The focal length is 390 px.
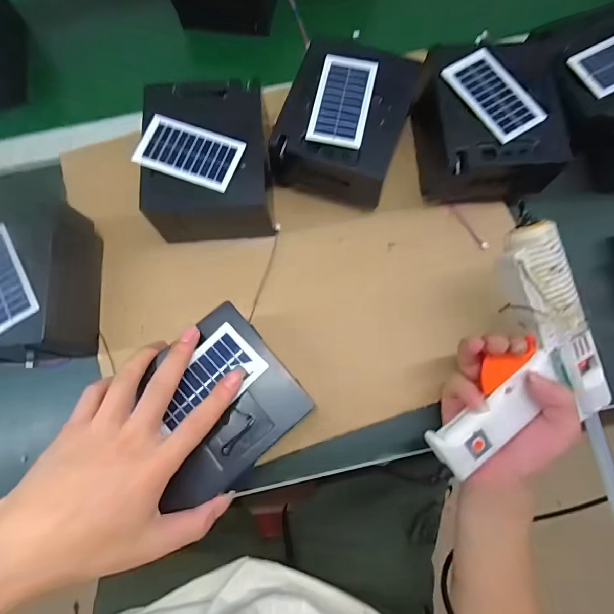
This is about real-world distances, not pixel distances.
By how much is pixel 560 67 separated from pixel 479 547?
46.0 centimetres

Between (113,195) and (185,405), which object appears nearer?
(185,405)

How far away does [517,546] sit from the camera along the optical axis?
0.346m

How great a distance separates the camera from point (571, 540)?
1.076 meters

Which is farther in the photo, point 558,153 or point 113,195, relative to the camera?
point 113,195

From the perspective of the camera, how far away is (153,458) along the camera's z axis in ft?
0.874

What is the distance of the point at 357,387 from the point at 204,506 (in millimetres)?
233

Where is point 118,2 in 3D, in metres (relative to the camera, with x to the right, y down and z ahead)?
(-0.309, -0.500, 0.642)

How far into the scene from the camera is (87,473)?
247 mm

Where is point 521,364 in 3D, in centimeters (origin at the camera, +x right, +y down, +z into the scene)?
(17.5, 4.7, 31.9)

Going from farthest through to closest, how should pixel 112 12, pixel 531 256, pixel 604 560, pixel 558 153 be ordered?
pixel 604 560
pixel 112 12
pixel 558 153
pixel 531 256

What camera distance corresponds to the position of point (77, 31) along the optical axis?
0.612 meters

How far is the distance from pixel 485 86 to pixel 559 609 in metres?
1.381

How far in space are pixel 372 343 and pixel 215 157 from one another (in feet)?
0.861

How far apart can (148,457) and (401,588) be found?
1.297 ft

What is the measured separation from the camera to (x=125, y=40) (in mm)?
655

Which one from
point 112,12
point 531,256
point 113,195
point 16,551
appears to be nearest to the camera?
point 16,551

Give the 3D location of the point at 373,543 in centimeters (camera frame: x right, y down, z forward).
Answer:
(8.6, 30.4, 50.2)

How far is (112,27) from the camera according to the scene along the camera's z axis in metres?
0.642

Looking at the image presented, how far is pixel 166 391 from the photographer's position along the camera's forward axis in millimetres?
292

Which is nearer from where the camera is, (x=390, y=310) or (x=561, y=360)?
(x=561, y=360)

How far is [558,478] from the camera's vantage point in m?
1.005

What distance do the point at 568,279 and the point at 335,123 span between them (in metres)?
0.242
